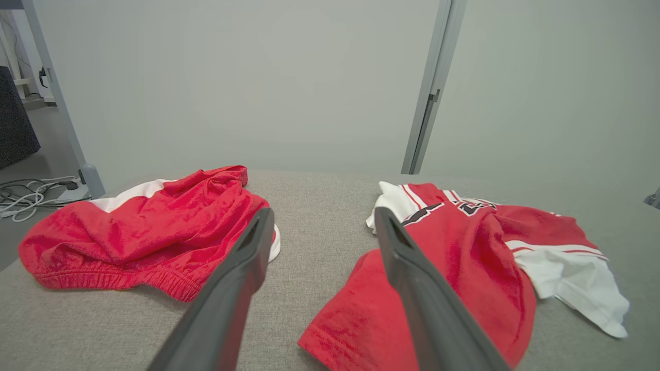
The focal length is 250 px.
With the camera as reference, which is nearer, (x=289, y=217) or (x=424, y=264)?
(x=424, y=264)

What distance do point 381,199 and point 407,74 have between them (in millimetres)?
507

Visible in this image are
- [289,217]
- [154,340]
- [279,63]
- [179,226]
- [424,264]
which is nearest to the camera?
[424,264]

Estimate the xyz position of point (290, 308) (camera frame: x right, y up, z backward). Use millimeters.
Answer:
(-35, -96, -219)

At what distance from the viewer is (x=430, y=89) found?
0.72 meters

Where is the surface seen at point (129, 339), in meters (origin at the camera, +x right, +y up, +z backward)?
(-0.155, -0.110, -0.187)

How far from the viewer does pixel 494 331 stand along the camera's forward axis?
0.17 metres

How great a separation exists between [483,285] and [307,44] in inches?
26.27

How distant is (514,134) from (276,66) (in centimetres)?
75.8

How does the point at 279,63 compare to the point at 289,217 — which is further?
the point at 279,63

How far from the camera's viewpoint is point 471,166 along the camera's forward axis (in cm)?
84.4

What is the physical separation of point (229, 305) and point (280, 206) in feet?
0.96

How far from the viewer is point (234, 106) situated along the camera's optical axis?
2.304ft

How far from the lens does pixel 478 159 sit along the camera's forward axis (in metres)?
0.83

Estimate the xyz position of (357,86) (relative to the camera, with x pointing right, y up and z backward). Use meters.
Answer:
(0.075, 0.308, -0.695)

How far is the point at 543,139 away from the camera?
80.2 cm

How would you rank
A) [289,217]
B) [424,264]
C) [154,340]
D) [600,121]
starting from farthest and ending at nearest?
[600,121], [289,217], [154,340], [424,264]

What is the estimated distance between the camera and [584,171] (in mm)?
862

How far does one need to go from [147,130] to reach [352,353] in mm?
834

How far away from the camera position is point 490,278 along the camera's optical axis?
0.20m

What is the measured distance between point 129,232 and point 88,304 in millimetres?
70

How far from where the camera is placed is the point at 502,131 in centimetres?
78.6

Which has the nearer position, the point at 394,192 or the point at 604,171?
the point at 394,192
